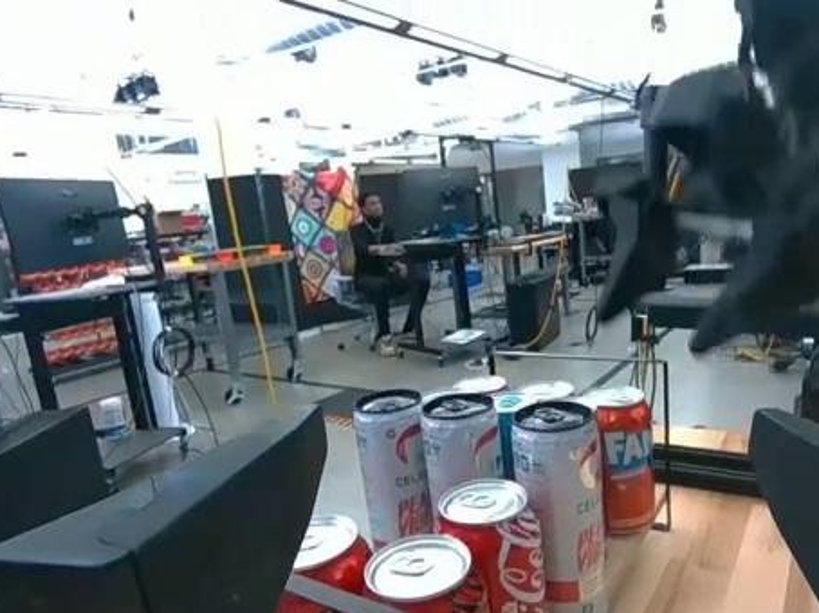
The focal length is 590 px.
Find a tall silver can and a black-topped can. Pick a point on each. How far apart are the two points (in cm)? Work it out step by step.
Tall silver can: pixel (556, 424), depth ≈ 38.8 cm
Black-topped can: pixel (459, 415), depth ≈ 41.6 cm
Gap in the image plane ≈ 6.6 cm
Depth gap = 41.6 - 38.8 = 2.8 cm
Distance = sqrt(gap in the image plane^2 + depth gap^2) = sqrt(6.6^2 + 2.8^2) = 7.2 cm
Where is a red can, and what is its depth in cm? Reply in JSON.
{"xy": [327, 548], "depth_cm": 31.9}
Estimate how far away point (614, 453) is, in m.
0.497
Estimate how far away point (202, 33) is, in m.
4.931
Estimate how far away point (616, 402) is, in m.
0.505
